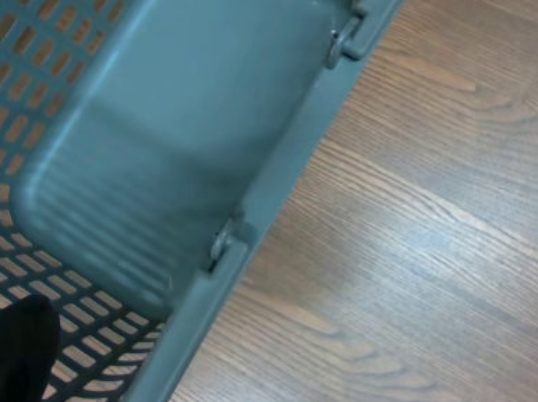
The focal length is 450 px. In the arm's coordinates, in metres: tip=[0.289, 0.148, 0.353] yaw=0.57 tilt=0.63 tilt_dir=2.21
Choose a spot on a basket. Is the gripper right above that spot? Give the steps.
Basket: pixel (131, 146)
Going straight down, the gripper lands at: (315, 257)
Error right in the picture ~ -0.188 m
Error up in the picture ~ 0.110 m
Picture right, in the arm's axes = (cos(yaw), sin(yaw)) = (cos(0.57), sin(0.57)) = (0.842, 0.540)
Picture up, in the arm's axes = (-sin(yaw), cos(yaw)) = (-0.540, 0.842)
Move = error right * picture right + error up * picture up = -0.188 * (0.842, 0.540) + 0.110 * (-0.540, 0.842) = (-0.218, -0.009) m
New position = tip + move = (0.289, 0.148) + (-0.218, -0.009) = (0.071, 0.139) m
Distance to move = sqrt((-0.218)**2 + (-0.009)**2) = 0.218 m
Lined up (within 0.02 m)? 0.218 >= 0.02, so no
